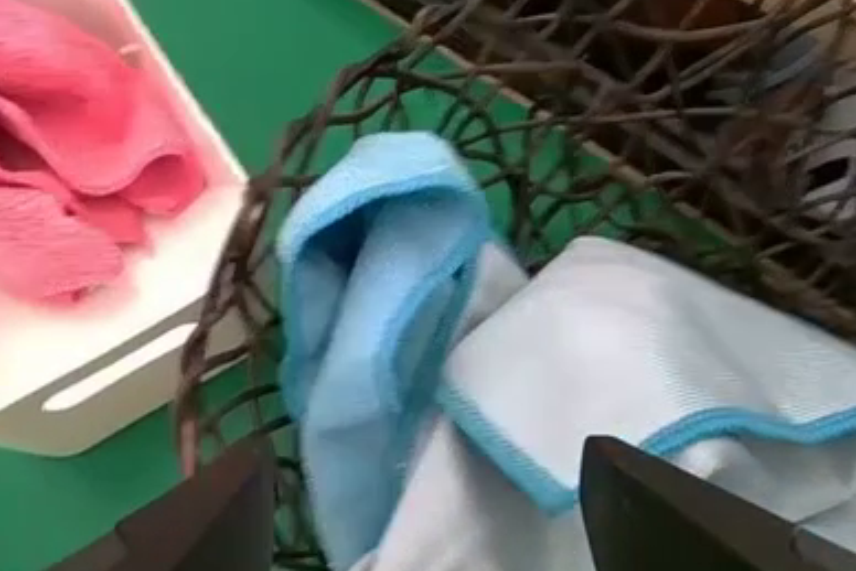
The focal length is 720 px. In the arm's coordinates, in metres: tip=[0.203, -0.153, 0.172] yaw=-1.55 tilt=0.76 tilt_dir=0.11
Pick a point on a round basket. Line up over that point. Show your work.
Round basket: at (583, 95)
Going straight down, the gripper lands at: (428, 547)
Error right in the picture ≈ 0.066 m
Error up in the picture ≈ 0.172 m
Picture right, in the arm's axes = (cos(yaw), sin(yaw)) = (cos(-1.55), sin(-1.55)) = (0.021, -1.000)
Picture up, in the arm's axes = (-sin(yaw), cos(yaw)) = (1.000, 0.021)
Move = error right × picture right + error up × picture up = 0.066 × (0.021, -1.000) + 0.172 × (1.000, 0.021) = (0.173, -0.062) m
Goal = tip + move = (0.203, -0.153) + (0.173, -0.062) = (0.376, -0.215) m
Length of the move = √(0.173² + (-0.062)²) = 0.184 m
Lined up before the move (within 0.02 m)? 0.184 ≥ 0.02, so no
